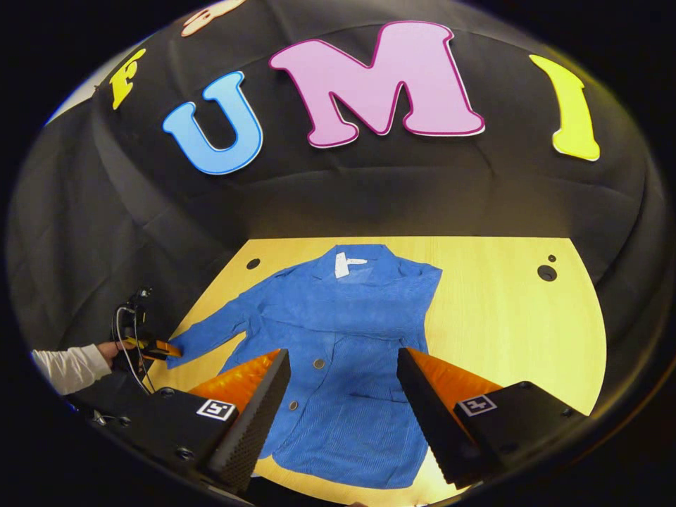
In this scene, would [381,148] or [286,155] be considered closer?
[381,148]

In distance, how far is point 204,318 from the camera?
563mm

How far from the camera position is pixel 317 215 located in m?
0.648

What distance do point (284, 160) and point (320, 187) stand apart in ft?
0.397

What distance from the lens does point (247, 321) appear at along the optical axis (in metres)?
0.512

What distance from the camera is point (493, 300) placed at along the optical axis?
371 mm

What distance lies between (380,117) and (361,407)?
22.81 inches

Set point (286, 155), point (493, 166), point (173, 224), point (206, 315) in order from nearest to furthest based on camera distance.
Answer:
point (493, 166), point (286, 155), point (206, 315), point (173, 224)

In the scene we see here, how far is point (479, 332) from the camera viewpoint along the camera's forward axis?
32.9 cm

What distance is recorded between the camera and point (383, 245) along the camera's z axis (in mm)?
594

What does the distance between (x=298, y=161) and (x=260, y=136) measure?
0.121 metres

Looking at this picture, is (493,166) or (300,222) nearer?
(493,166)

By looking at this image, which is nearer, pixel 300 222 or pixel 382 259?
pixel 382 259

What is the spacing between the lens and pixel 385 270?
527 millimetres

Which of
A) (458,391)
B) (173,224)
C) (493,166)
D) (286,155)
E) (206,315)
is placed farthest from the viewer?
(173,224)

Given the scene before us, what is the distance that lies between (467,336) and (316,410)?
0.991 ft

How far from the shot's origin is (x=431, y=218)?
1.761 ft

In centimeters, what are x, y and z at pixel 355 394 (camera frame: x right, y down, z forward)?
(3.0, 26.2, 30.2)

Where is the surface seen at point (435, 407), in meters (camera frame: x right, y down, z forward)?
(0.043, 0.076, 0.070)

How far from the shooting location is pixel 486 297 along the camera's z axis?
0.383 m

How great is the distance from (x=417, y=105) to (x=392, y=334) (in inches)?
18.91

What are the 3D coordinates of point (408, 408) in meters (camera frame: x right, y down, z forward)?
(0.109, 0.267, 0.256)

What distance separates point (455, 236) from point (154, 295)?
4.062ft
